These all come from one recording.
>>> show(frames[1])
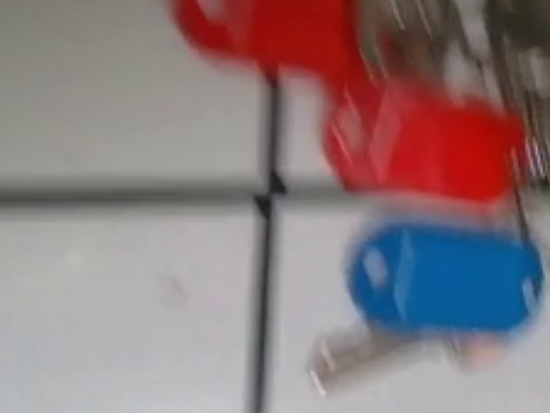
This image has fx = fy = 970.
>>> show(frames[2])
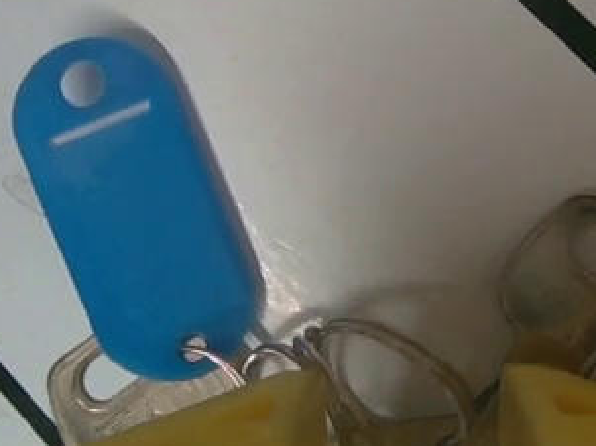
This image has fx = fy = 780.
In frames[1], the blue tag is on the right.
